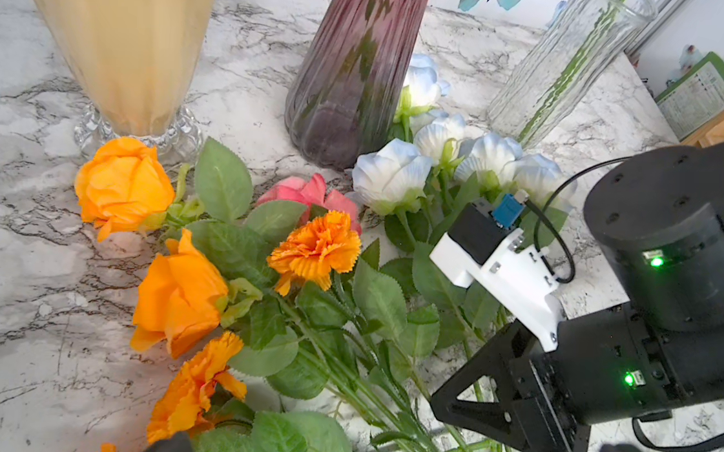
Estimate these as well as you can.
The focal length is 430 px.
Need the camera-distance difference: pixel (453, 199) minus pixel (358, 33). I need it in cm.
Pixel (453, 199) is farther by 6.7 cm.
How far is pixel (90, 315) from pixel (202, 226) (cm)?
8.9 cm
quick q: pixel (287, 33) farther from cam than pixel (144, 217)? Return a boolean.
true
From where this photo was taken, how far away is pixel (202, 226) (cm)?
32.2 cm.
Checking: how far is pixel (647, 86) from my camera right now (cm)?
The depth is 80.0 cm.
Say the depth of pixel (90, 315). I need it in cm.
Depth: 30.9 cm.
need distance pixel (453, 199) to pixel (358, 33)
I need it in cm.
About 15.7 cm, straight-line.
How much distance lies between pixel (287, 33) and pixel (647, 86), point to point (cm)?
Best guess: 70.8 cm.
